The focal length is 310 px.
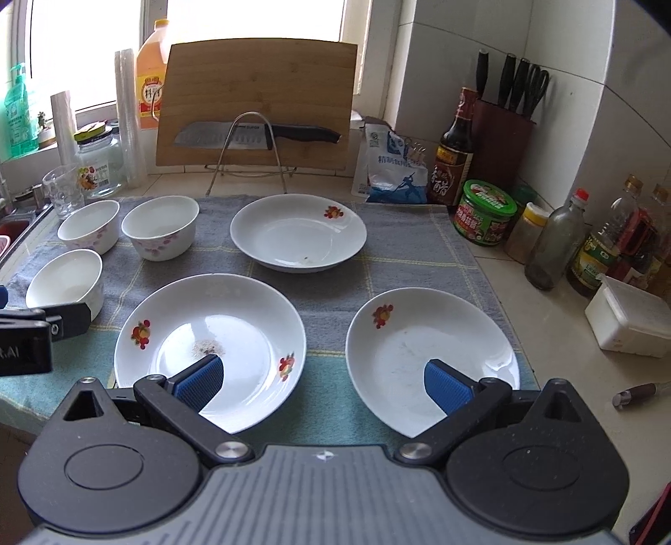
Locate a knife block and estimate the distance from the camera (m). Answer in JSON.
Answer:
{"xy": [501, 138], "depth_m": 0.456}

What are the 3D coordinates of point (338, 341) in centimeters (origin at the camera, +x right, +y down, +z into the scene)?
(1.5, 5.5, 31.5)

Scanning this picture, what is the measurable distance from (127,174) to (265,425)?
1.886 ft

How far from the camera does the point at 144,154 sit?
1.787 ft

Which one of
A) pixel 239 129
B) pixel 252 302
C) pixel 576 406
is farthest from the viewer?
pixel 239 129

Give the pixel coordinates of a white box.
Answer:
(629, 316)

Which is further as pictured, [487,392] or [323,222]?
[323,222]

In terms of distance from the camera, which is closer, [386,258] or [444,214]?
[386,258]

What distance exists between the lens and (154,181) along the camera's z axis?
561 millimetres

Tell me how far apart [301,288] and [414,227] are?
9.50 inches

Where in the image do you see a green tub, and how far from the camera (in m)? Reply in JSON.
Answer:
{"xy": [484, 212], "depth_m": 0.448}

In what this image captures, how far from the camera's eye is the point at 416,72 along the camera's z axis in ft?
1.56

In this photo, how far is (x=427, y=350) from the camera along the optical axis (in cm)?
30.8

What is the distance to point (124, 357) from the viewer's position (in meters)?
0.24

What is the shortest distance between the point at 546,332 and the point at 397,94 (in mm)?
510

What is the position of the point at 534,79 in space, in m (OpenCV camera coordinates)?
(0.374, -0.368, 0.364)

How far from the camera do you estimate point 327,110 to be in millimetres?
479

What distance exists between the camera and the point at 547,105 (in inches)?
15.33

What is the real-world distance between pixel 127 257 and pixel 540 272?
24.36 inches

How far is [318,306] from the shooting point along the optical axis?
0.35 m
